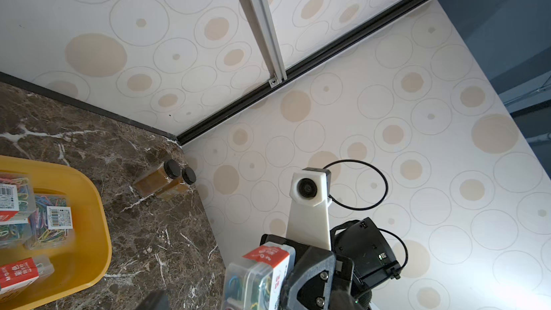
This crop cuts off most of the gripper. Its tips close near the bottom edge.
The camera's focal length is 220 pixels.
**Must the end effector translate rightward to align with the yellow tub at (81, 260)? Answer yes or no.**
no

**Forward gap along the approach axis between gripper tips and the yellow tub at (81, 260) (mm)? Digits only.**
182

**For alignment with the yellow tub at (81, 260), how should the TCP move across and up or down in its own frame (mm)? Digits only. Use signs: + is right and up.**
(-249, -169)

